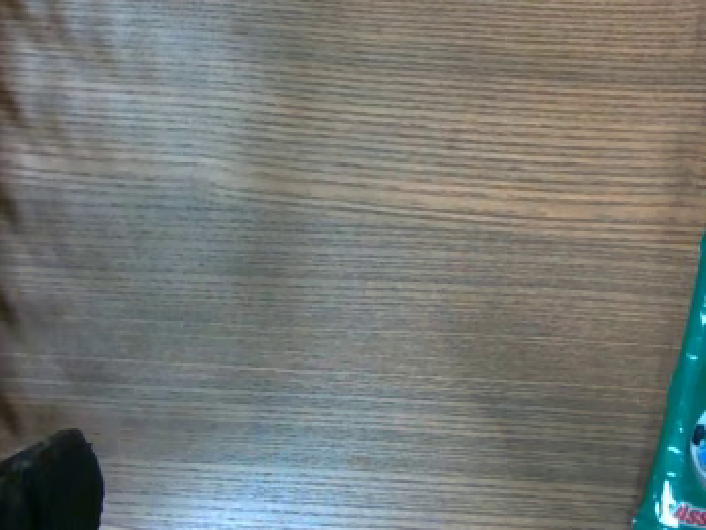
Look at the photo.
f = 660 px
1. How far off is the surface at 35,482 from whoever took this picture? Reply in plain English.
Seen from the camera, the surface at 35,482 lies at a depth of 8.6 cm.
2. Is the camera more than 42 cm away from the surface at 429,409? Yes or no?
No.
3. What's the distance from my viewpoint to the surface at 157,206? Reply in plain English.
The scene depth at the surface at 157,206 is 24.0 cm.
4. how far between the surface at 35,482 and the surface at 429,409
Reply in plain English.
Between the surface at 35,482 and the surface at 429,409, the distance is 15.6 cm.
